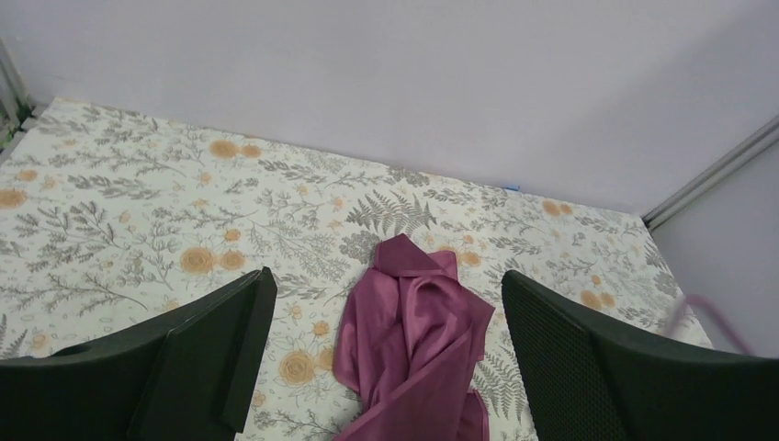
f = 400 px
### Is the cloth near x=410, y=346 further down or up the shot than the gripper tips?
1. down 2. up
1

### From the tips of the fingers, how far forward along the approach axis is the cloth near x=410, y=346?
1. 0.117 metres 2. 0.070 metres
1

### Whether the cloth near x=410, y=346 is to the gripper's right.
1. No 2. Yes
2

